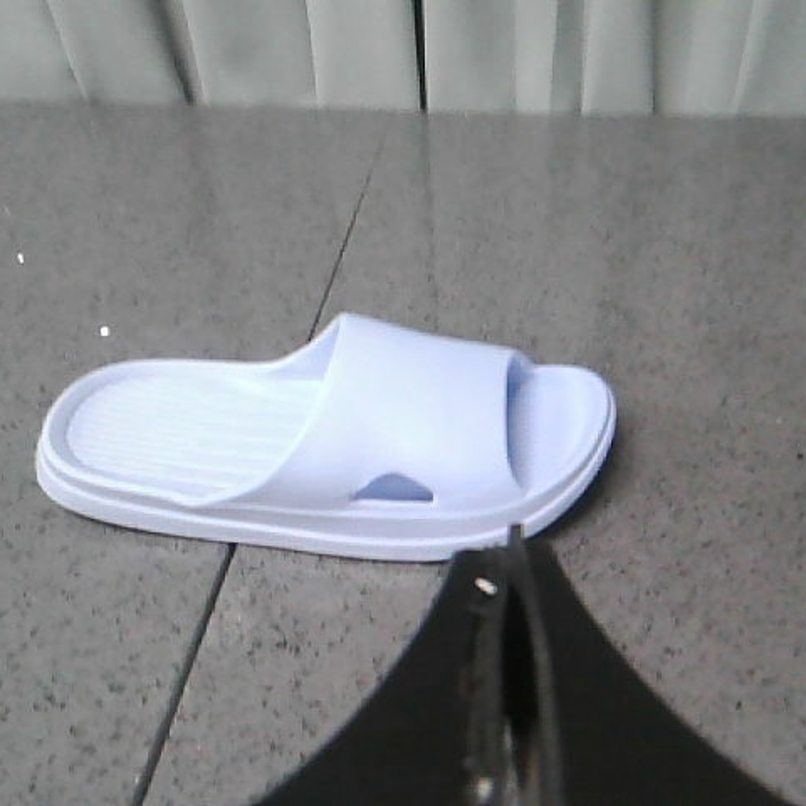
what length is the slipper
Give it in m. Round it.
0.23

Before I do anything, I need to know how wide the slipper is. Give it in m. Round it.
0.10

Work out how far the slipper is from the camera's viewpoint. Give it in m. Round it.
0.31

